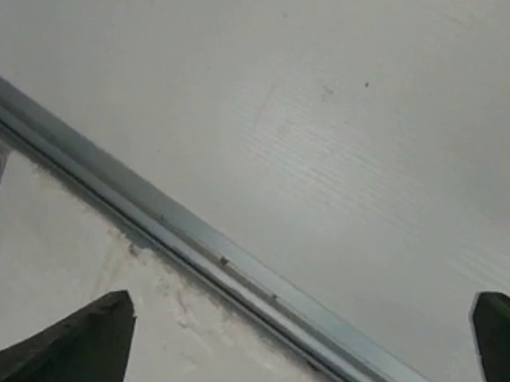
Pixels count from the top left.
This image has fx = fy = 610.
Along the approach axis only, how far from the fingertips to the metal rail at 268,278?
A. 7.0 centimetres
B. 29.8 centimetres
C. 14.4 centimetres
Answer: C
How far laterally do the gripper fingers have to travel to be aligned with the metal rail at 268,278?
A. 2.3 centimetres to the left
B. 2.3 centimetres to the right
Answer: A
